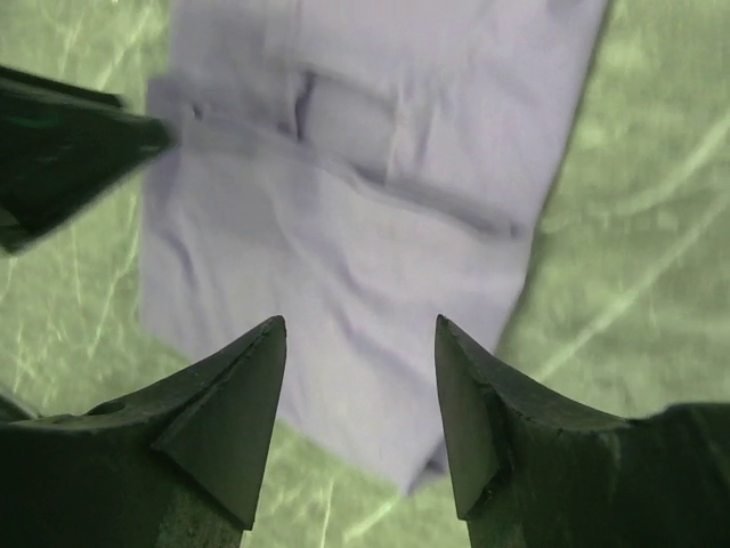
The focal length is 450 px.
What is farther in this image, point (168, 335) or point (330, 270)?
point (168, 335)

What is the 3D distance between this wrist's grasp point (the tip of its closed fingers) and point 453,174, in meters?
0.123

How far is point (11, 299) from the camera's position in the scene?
18.50 inches

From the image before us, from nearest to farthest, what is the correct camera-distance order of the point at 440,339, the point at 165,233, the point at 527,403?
the point at 527,403
the point at 440,339
the point at 165,233

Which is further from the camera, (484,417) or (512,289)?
(512,289)

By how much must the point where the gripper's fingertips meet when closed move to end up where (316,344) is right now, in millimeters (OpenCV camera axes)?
(-34, 30, 154)

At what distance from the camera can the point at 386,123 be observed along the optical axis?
249 mm

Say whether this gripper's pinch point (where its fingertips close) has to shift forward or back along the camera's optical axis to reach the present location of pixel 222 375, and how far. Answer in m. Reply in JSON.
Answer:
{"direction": "back", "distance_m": 0.055}

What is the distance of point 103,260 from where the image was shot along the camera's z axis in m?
0.387

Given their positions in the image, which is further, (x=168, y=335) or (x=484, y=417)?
(x=168, y=335)

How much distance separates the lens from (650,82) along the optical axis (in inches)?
7.60

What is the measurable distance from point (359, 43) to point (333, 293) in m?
0.147

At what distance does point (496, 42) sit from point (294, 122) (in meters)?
0.124

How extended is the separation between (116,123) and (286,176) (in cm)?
10.8

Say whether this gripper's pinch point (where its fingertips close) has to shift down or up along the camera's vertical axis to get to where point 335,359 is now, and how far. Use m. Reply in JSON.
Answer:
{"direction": "down", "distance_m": 0.039}

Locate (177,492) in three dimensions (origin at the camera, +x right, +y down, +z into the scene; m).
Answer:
(-0.031, 0.035, 0.069)

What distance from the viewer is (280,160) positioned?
0.284 metres

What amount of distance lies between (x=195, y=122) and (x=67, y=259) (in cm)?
21.0

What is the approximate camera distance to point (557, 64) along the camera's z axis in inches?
8.11

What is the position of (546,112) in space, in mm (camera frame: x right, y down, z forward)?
(82, -76, 212)

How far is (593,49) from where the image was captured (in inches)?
7.87

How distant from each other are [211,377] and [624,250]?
0.196m

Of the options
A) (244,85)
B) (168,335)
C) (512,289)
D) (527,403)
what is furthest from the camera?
(168,335)

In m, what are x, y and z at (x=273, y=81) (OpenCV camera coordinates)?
(-0.062, -0.117, 0.275)

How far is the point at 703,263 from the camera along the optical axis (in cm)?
19.9

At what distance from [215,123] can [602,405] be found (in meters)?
0.291

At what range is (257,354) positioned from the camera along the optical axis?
114mm
